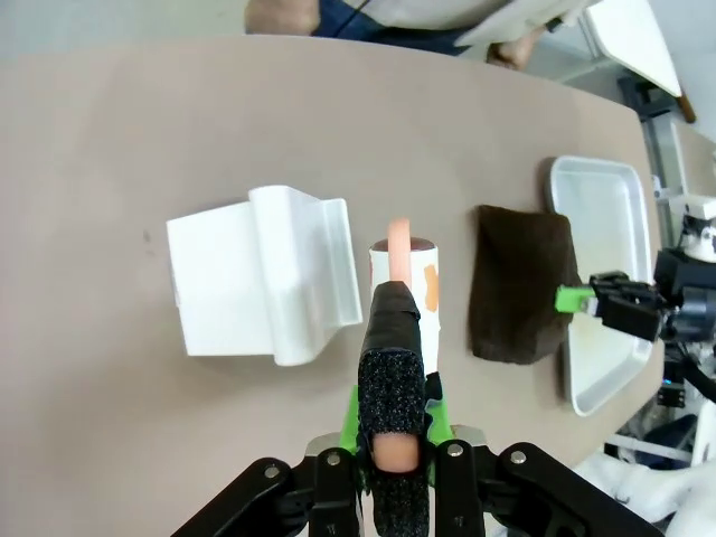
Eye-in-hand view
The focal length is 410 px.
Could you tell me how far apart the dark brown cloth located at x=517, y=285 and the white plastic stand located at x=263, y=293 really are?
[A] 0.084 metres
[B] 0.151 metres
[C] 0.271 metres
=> C
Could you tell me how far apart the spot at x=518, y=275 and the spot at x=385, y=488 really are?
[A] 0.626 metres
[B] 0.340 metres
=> B
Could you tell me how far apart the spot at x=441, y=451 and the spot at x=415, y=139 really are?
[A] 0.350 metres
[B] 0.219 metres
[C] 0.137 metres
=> A
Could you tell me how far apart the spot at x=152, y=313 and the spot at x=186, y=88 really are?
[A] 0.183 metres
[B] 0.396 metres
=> A
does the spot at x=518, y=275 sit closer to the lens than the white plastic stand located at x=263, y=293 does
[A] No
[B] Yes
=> A
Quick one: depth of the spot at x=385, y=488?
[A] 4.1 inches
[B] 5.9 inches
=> A
